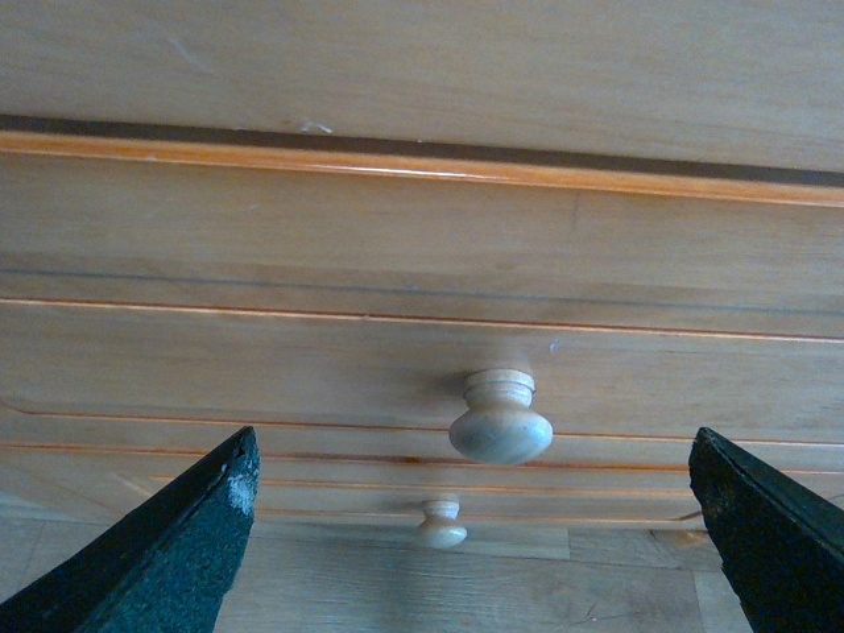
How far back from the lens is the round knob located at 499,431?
Somewhere near 118 mm.
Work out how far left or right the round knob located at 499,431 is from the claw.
It comes to 9 mm right.
